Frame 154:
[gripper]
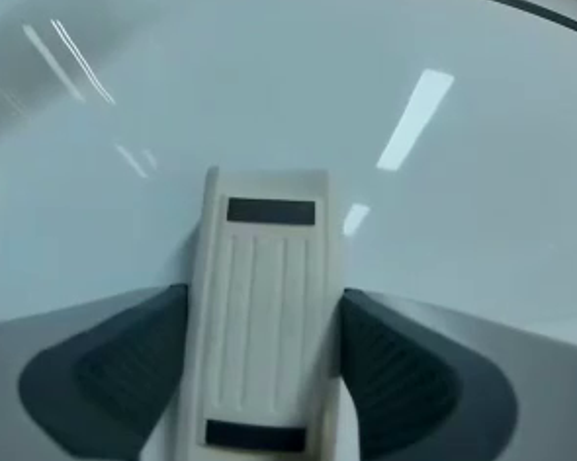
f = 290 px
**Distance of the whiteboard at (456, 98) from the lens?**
16.3 cm

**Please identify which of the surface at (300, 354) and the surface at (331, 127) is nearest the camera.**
the surface at (300, 354)

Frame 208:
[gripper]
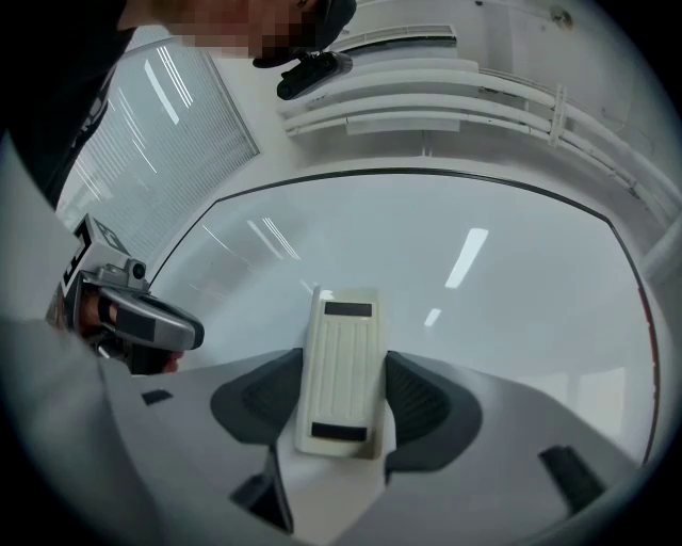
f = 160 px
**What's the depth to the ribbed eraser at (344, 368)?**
8.6 cm

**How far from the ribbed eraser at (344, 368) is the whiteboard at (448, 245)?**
15.5 cm

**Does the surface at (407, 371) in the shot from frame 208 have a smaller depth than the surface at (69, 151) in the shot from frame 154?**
yes

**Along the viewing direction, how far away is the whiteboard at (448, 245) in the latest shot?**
15.3 cm

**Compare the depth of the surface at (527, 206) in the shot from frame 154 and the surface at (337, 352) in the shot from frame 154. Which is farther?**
the surface at (527, 206) in the shot from frame 154

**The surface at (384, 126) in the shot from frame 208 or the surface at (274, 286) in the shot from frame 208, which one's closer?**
the surface at (274, 286) in the shot from frame 208

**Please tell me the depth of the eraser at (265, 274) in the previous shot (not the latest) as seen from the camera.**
10.0 cm

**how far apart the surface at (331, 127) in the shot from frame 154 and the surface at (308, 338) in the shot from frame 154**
10.9 cm

